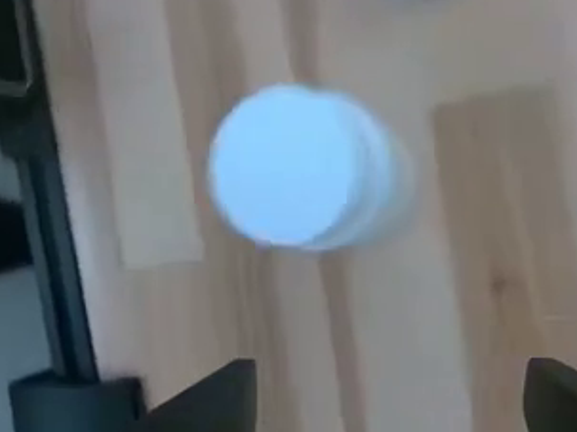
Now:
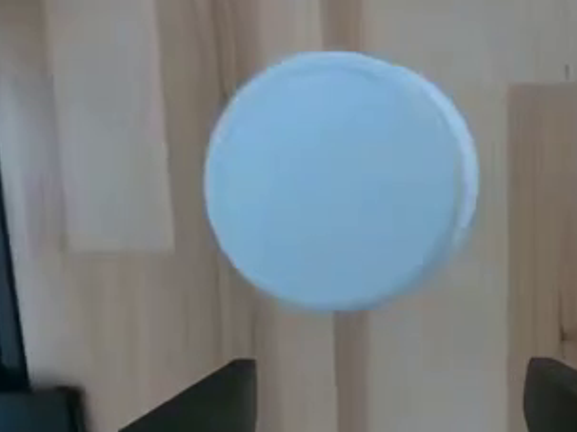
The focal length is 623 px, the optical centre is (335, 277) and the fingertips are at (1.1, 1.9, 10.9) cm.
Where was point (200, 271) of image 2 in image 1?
[224, 273]
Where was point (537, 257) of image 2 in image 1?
[468, 230]
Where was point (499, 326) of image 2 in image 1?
[446, 286]
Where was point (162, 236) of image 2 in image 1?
[194, 251]
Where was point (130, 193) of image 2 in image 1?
[167, 219]
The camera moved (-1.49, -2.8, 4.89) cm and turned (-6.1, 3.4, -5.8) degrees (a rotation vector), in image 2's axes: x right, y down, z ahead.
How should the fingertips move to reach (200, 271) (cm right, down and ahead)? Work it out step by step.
Same point in image 1: (224, 273)
Lens distortion: small
With the camera's turn undone = (224, 273) rotated by (6.1, -3.4, 5.8) degrees = (189, 193)
Disparity in y = 193 - 271 = -78 px
Pixels from centre = 193 - 277 = -84 px
Depth = (focal length * move down - pixels from centre * move ahead) / disparity = (623 * (-2.8) - (-84) * 4.89) / (-78) = (-1744.4 - (-410.76)) / (-78) = -1333.64 / (-78) = 17.1 cm
Right of the camera = (x - centre x) * depth / focal length = (200 - 335) * 17.1 / 623 = -3.7 cm
Down from the camera = (y - centre y) * depth / focal length = (271 - 277) * 17.1 / 623 = -0.2 cm
Offset = (right, down, depth) - fingertips = (-3.7, -0.2, 17.1) - (1.1, 1.9, 10.9) = (-4.8, -2.1, 6.2) cm
Between the fingers? no
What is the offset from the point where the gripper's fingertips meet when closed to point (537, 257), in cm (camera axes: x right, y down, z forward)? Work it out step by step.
Same point in image 1: (468, 230)
Lens distortion: small
With the camera's turn undone = (468, 230) rotated by (6.1, -3.4, 5.8) degrees = (439, 175)
Disparity in x = 439 - 537 = -98 px
Pixels from centre = 439 - 335 = 104 px
Depth = (focal length * move right - pixels from centre * move ahead) / disparity = (623 * (-1.49) - 104 * 4.89) / (-98) = (-928.27 - 508.56) / (-98) = -1436.83 / (-98) = 14.7 cm
Right of the camera = (x - centre x) * depth / focal length = (537 - 335) * 14.7 / 623 = 4.8 cm
Down from the camera = (y - centre y) * depth / focal length = (257 - 277) * 14.7 / 623 = -0.5 cm
Offset = (right, down, depth) - fingertips = (4.8, -0.5, 14.7) - (1.1, 1.9, 10.9) = (3.7, -2.4, 3.8) cm
Between the fingers? no
